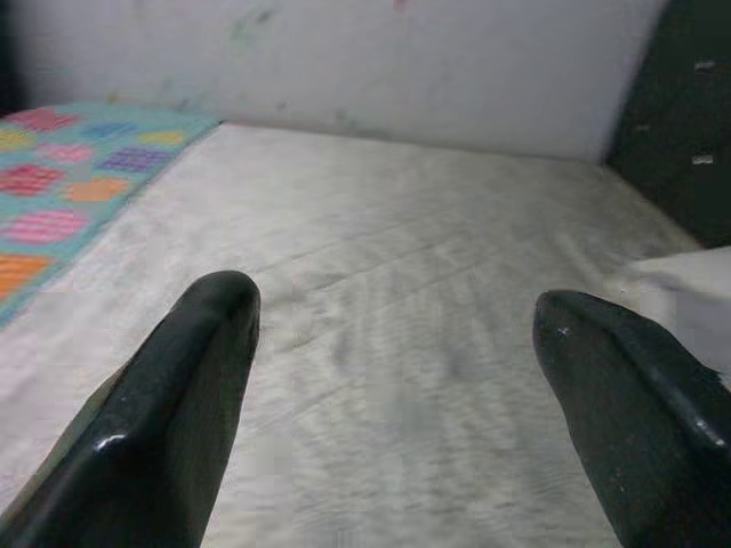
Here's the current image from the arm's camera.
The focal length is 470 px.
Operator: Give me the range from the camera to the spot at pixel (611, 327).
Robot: 0.077 meters.
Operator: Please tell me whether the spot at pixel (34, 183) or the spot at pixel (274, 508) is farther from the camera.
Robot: The spot at pixel (34, 183).
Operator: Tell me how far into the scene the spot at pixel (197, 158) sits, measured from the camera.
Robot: 1.175 meters.
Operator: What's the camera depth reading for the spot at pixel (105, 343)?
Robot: 0.611 meters.
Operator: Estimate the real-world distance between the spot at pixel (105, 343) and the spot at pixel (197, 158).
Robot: 0.687 meters.
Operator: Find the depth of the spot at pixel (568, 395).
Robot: 0.091 meters.
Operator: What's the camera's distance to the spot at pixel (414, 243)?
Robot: 0.919 meters.
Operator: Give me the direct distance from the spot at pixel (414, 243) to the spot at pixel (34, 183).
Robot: 0.799 meters.
